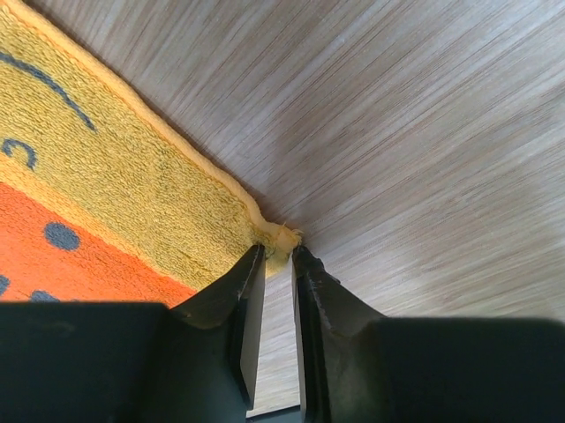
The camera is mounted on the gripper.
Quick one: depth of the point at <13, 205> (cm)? approx. 15.8 centimetres
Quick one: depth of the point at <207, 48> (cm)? approx. 10.2 centimetres
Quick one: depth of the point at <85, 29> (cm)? approx. 10.5 centimetres
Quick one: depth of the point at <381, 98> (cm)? approx. 10.3 centimetres
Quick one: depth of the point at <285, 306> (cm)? approx. 17.6 centimetres
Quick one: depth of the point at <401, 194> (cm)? approx. 12.3 centimetres
